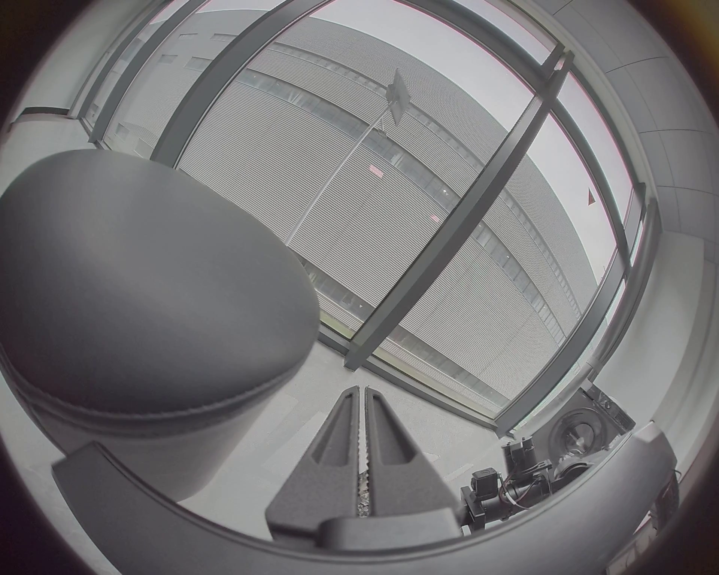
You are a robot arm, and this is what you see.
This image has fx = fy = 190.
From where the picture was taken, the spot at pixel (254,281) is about 11.8 centimeters away.
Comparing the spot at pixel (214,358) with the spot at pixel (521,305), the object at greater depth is the spot at pixel (521,305).
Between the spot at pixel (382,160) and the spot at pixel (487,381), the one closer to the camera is the spot at pixel (382,160).
